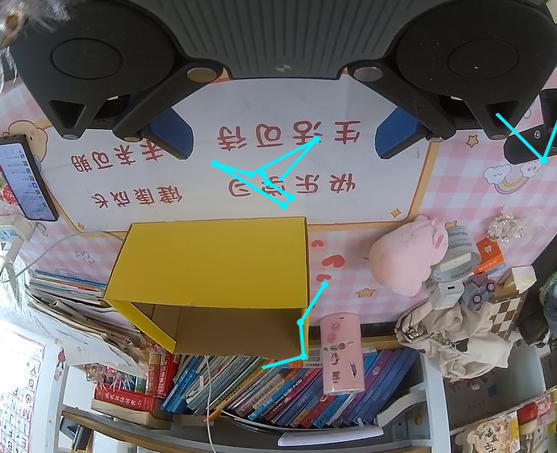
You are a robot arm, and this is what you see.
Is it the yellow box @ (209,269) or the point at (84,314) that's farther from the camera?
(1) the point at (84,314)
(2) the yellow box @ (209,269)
1
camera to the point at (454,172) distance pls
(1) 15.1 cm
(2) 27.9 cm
2
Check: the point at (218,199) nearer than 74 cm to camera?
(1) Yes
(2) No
1
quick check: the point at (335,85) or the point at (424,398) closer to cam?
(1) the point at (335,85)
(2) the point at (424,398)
1
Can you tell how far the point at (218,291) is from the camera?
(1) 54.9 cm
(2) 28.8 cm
2
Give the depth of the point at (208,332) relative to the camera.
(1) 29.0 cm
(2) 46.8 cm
2
